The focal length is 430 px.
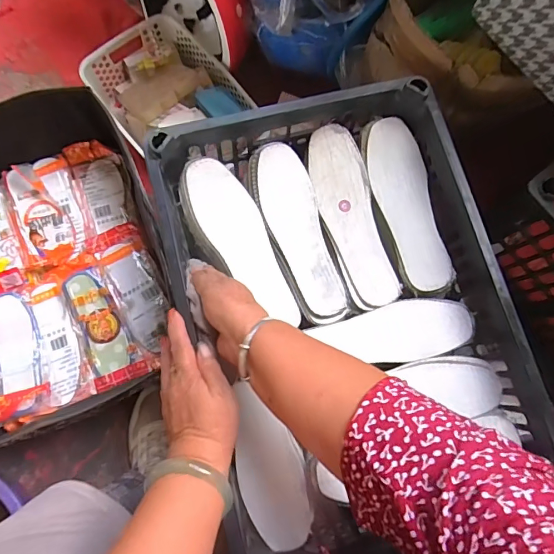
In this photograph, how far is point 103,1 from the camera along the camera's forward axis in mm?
845

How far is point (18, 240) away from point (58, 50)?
407 mm

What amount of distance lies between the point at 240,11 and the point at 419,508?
69.8 centimetres

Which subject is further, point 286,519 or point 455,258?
point 455,258

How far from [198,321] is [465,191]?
1.082 ft

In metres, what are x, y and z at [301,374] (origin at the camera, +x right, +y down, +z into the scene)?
(0.019, 0.076, 0.332)

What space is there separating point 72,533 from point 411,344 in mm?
394

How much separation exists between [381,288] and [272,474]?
246 millimetres

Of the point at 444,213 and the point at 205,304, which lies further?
the point at 444,213

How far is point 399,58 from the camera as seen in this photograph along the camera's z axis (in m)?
0.600

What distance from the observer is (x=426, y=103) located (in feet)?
1.673

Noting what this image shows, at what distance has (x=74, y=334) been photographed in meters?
0.637

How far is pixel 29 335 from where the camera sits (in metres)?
0.628

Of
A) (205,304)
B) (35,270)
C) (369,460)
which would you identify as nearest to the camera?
(369,460)

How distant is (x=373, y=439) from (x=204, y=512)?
15.0 centimetres

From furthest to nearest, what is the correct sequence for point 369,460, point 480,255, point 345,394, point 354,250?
1. point 354,250
2. point 480,255
3. point 345,394
4. point 369,460

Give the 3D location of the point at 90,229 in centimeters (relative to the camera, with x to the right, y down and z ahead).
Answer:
(-30.4, -7.8, 69.5)

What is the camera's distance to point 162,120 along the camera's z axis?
2.230ft

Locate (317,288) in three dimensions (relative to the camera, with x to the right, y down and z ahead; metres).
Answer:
(0.049, 0.014, 0.509)

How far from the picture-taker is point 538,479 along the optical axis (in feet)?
0.799

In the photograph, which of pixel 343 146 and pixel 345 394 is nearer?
pixel 345 394

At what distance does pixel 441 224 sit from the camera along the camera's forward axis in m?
0.531

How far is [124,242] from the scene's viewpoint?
674 millimetres
